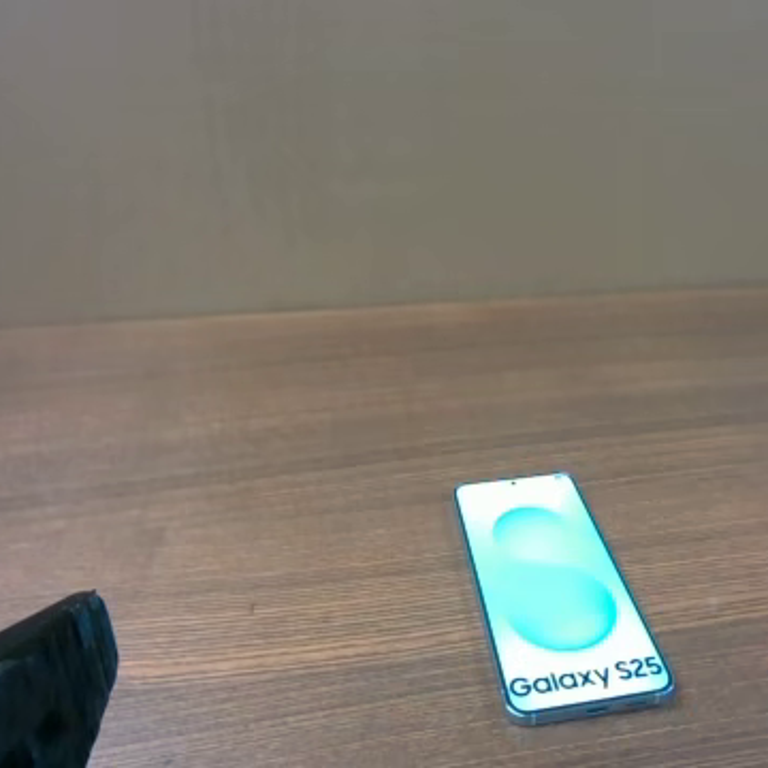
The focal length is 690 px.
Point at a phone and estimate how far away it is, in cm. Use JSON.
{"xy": [579, 660], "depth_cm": 29.0}
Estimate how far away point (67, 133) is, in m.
0.53
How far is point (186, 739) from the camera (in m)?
0.27
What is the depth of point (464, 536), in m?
0.37
